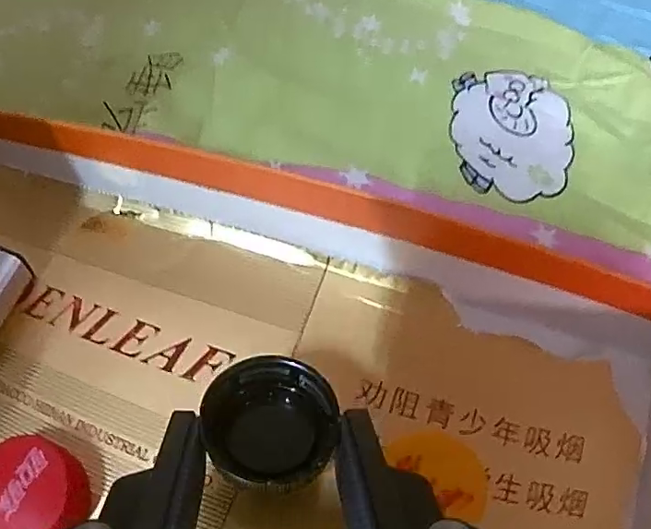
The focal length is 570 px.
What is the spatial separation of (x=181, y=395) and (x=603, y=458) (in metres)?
0.12

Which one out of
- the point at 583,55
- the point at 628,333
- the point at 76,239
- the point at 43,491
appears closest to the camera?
the point at 43,491

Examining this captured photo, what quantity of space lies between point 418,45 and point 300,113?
0.07m

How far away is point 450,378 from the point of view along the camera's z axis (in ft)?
0.49

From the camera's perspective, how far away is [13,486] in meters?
0.12

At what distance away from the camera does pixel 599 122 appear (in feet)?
0.69

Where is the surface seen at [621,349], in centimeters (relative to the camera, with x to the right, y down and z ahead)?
(8.7, 2.4, 14.8)

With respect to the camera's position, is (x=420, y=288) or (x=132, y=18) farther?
(x=132, y=18)

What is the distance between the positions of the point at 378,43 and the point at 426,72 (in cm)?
2.6

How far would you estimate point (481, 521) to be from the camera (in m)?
0.13

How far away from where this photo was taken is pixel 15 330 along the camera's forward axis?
15.4 cm

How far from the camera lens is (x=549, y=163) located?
19.6 centimetres

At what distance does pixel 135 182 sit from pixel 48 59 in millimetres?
120

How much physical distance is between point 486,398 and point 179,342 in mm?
87

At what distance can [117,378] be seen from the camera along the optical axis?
0.15 m

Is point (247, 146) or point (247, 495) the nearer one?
point (247, 495)

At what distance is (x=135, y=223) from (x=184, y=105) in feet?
0.19

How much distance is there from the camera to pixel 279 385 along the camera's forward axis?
0.12m

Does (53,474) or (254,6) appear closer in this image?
(53,474)

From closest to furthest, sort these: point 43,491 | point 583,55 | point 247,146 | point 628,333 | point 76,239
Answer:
point 43,491 < point 628,333 < point 76,239 < point 247,146 < point 583,55

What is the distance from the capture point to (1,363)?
0.15 meters

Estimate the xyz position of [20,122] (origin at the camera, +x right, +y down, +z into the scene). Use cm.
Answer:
(-9.9, -4.8, 16.3)

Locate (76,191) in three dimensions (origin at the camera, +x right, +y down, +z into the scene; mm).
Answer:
(-86, -26, 181)
